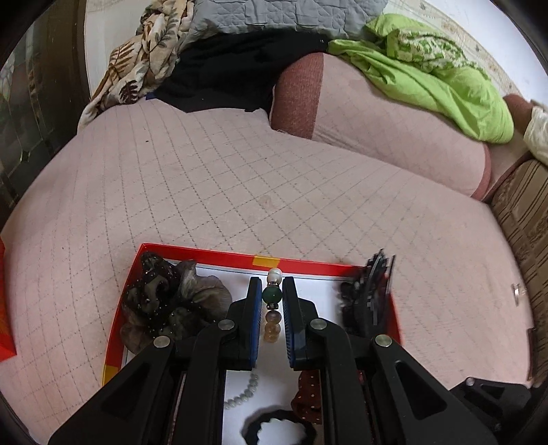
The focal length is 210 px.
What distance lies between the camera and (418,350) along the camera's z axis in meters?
0.18

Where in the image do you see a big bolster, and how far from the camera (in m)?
[393,136], 0.420 m

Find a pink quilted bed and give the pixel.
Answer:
(239, 178)

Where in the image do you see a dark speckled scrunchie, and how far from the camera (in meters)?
(164,298), 0.135 meters

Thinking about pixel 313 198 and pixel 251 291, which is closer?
pixel 251 291

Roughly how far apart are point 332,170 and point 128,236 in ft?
1.11

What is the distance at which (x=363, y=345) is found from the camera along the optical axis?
0.07 m

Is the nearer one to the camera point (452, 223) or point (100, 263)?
point (100, 263)

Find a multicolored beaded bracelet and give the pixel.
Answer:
(273, 296)

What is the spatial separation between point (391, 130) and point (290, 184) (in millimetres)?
327

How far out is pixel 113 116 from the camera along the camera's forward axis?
0.38 m

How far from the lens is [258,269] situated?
204 mm

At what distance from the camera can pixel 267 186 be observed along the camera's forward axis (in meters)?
0.30

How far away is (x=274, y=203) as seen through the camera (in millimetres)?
284

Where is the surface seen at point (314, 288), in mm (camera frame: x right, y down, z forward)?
(43, 61, 209)

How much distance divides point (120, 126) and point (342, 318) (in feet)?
1.85

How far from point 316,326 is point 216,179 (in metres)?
0.27

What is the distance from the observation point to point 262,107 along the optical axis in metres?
0.48

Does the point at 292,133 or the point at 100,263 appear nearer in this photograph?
the point at 100,263

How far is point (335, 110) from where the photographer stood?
40.5cm

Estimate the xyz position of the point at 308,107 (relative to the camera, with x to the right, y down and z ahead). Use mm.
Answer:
(79, -272, 410)
